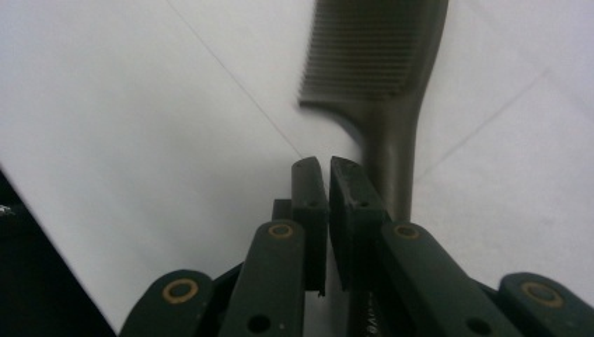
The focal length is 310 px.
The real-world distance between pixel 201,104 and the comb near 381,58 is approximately 7.8 centimetres.
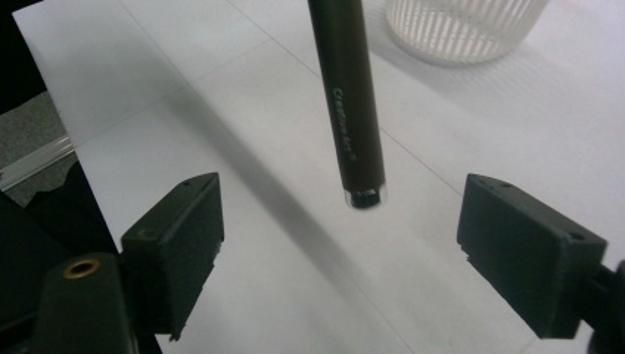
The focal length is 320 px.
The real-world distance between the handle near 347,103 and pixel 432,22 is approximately 18.1 centimetres.
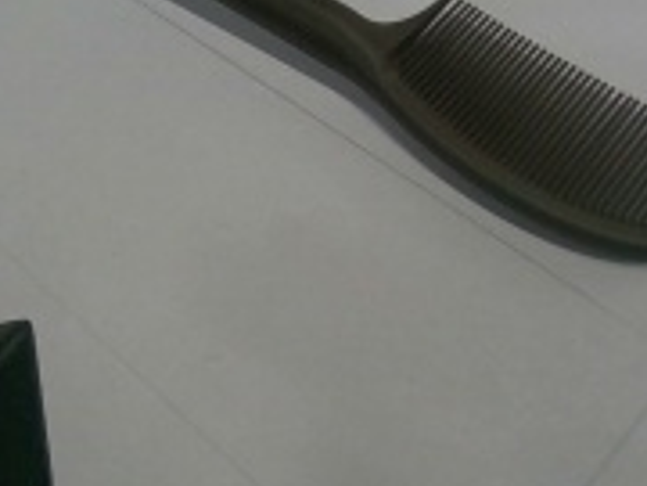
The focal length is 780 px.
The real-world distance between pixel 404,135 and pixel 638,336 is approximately 9.0 centimetres.
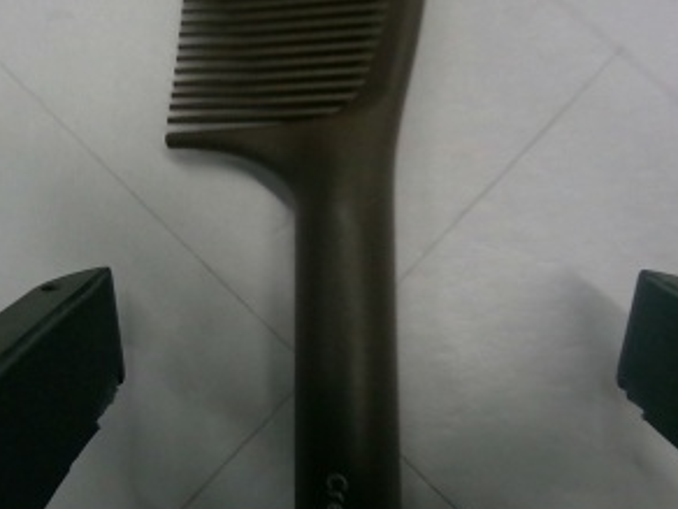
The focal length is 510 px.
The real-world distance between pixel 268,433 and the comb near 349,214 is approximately 4.8 centimetres.
